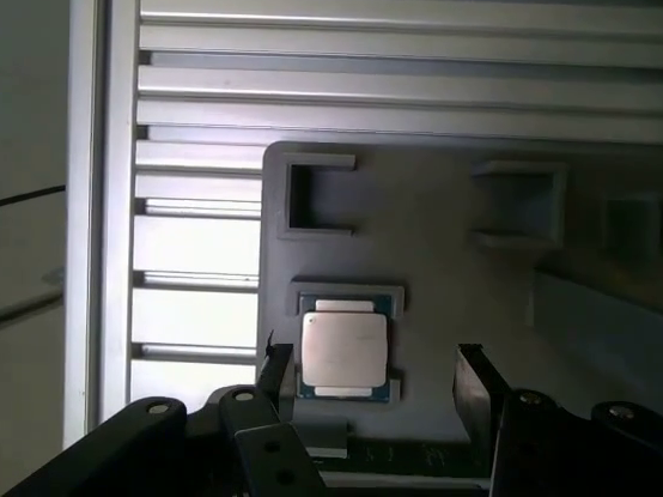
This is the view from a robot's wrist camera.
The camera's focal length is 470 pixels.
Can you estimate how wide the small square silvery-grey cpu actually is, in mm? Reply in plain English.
Width-wise, the small square silvery-grey cpu comes in at 42 mm.
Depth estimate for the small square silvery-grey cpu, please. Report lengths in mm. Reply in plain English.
The z-distance from the camera to the small square silvery-grey cpu is 233 mm.
